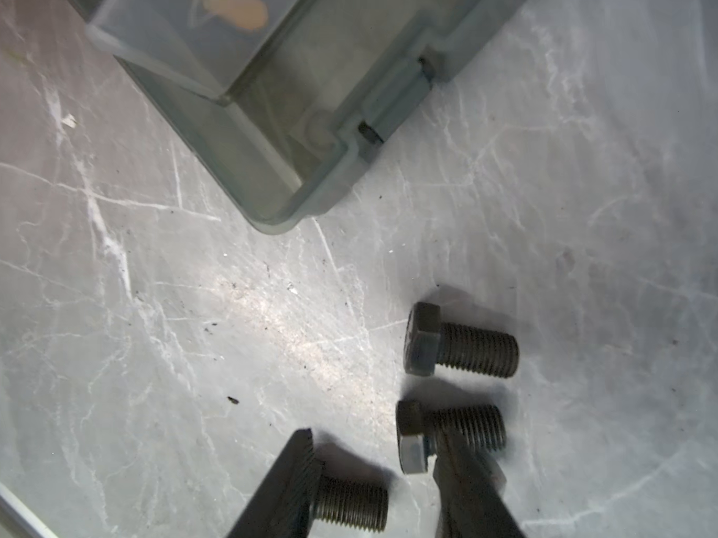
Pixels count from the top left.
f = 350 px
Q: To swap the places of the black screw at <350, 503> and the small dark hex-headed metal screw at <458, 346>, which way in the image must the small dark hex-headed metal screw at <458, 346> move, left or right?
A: Left
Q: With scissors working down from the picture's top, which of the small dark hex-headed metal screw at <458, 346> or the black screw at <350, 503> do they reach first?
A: The small dark hex-headed metal screw
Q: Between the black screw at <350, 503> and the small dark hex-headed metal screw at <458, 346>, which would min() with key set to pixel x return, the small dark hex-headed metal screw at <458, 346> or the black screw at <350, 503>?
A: The black screw
